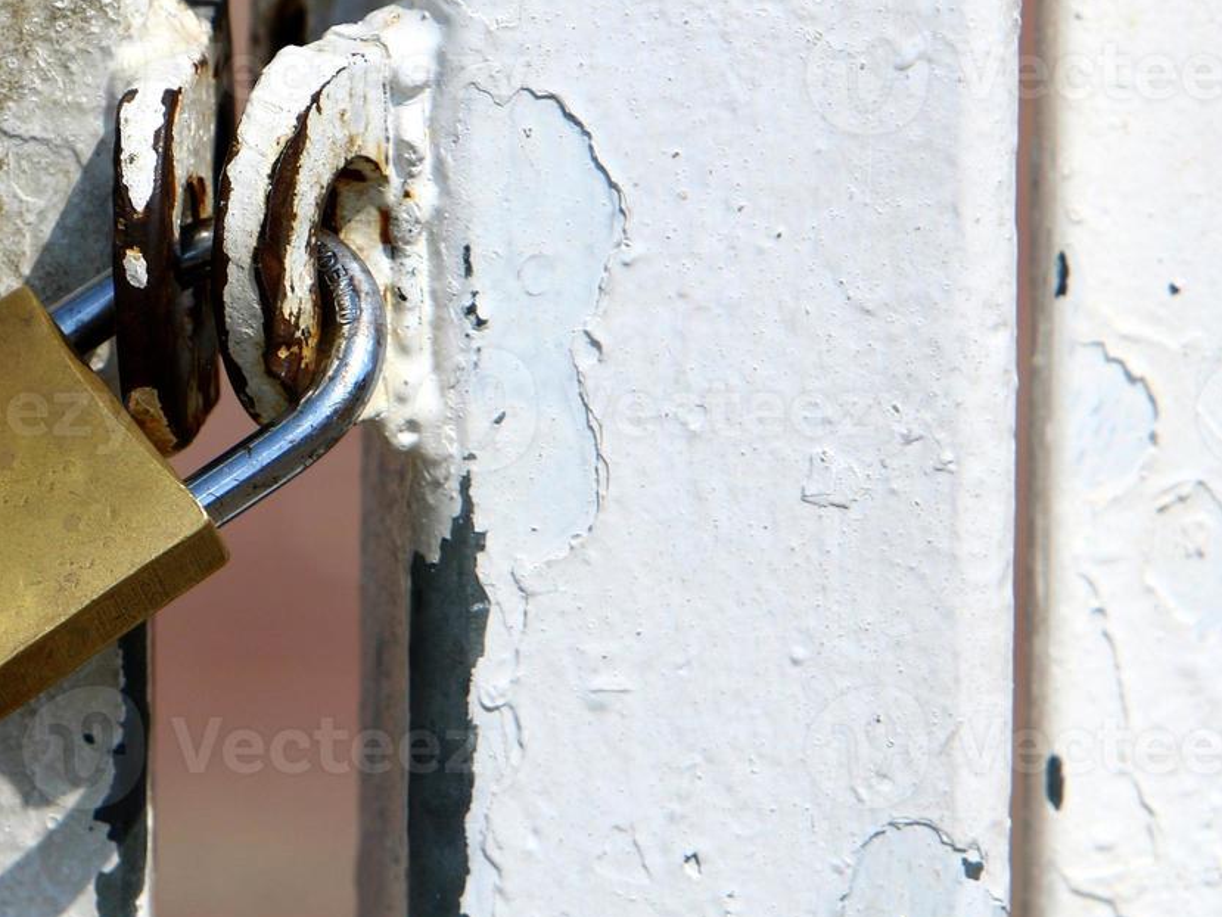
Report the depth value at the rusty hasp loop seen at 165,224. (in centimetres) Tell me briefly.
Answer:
About 35.7 cm.
